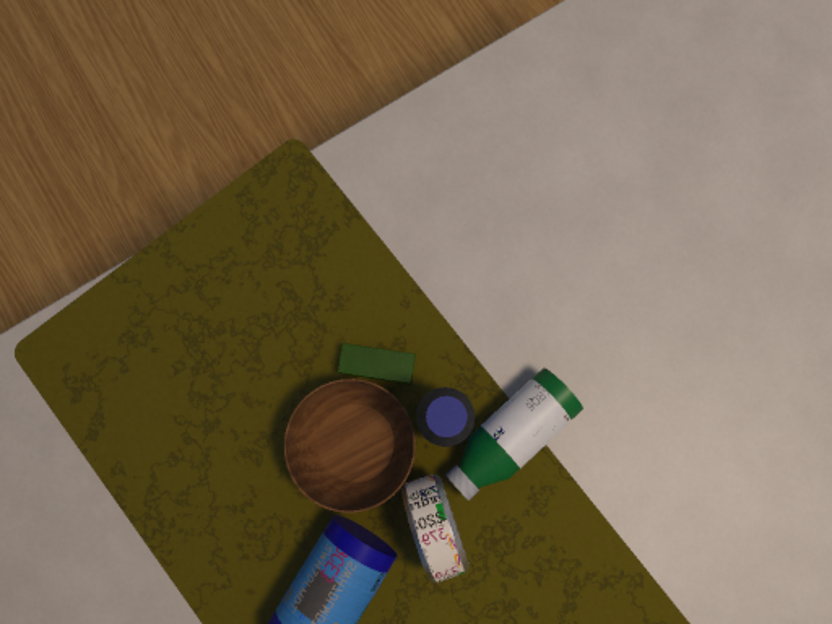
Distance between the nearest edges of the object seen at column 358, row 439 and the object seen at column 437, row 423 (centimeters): 0.5
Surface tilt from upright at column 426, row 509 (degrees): 61
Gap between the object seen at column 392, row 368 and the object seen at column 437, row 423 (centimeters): 1.9
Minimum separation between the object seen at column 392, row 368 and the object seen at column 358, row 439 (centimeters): 1.2
